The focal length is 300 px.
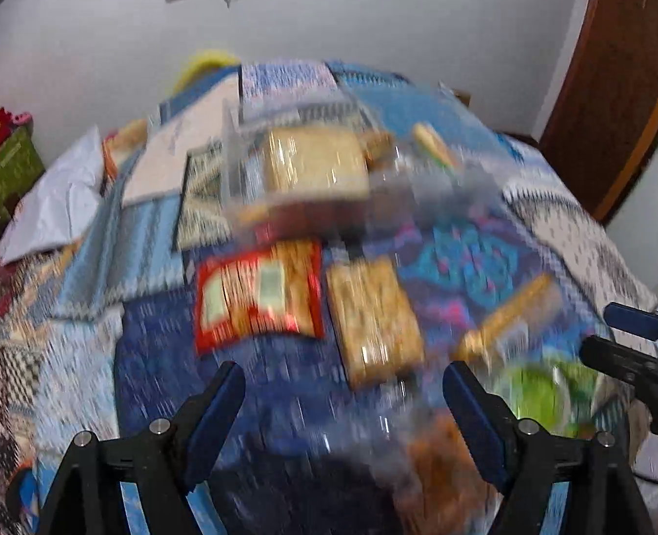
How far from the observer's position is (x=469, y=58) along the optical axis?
3.987 ft

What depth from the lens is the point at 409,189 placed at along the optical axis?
222 millimetres

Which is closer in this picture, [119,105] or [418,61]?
[119,105]

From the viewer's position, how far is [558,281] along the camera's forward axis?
0.730 ft

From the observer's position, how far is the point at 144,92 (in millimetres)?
987

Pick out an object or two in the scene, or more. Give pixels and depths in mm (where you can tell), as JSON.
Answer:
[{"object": "wooden door", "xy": [628, 92]}, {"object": "brown packet", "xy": [442, 488], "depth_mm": 123}, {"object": "long tan packet", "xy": [510, 312], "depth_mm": 171}, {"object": "wall", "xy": [393, 29], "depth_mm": 1058}, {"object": "golden cracker packet", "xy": [374, 312], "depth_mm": 175}, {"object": "green packet", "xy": [545, 395], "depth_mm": 124}]

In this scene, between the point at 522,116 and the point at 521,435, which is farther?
the point at 522,116

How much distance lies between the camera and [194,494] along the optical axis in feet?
0.41

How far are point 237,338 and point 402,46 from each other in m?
1.53

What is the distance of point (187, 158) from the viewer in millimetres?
349

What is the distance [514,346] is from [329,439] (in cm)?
12.7

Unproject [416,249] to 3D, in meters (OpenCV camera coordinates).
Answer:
(0.074, -0.016, 0.249)

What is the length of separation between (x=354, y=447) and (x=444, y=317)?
0.367 ft

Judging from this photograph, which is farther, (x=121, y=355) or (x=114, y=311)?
(x=114, y=311)

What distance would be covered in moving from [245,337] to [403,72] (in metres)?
1.55

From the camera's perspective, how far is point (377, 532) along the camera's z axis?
0.11m

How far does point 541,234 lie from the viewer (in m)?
0.27

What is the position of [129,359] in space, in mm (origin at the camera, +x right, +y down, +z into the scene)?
(-156, 68, 187)
